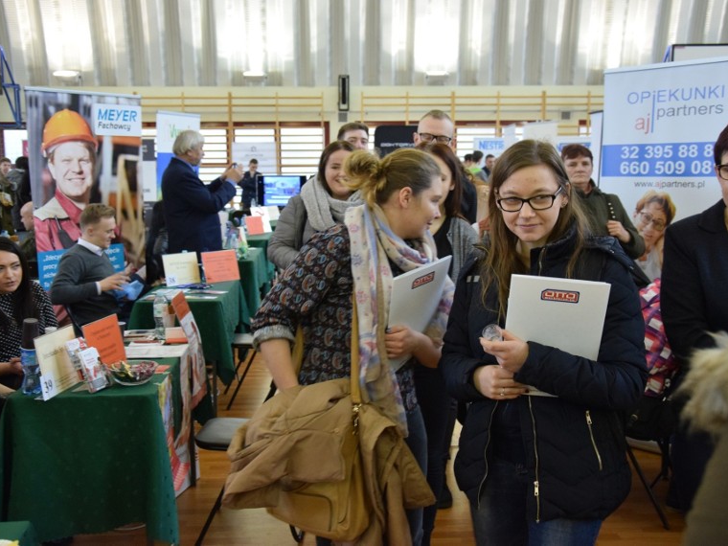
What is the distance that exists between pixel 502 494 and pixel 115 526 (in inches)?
61.4

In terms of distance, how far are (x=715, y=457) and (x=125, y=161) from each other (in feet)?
16.7

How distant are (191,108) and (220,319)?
11032 millimetres

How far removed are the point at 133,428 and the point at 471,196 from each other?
1.72 m

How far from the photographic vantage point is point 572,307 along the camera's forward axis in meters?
1.26

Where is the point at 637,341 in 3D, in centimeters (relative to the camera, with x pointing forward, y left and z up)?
(131, -58, -14)

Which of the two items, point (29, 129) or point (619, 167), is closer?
point (619, 167)

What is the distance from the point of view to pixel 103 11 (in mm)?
13308

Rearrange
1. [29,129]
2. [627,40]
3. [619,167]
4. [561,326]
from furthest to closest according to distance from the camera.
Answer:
1. [627,40]
2. [29,129]
3. [619,167]
4. [561,326]

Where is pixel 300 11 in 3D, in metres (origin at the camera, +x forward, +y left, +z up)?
(13.28, 1.34, 5.49)

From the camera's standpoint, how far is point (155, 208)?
594cm

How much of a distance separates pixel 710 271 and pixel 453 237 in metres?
0.93

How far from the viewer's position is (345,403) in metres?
1.53

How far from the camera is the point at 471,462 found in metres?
1.39

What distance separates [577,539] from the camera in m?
1.30

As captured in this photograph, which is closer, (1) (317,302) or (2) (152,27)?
(1) (317,302)

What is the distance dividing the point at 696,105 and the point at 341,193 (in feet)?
7.06

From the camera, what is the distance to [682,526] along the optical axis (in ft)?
9.13

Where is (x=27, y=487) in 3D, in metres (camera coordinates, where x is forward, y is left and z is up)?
(2.17, 1.14, -0.73)

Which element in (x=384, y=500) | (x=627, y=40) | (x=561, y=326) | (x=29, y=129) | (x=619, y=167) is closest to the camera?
(x=561, y=326)

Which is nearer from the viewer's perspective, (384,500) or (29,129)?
(384,500)

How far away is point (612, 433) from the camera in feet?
4.26

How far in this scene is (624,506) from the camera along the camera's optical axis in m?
2.98
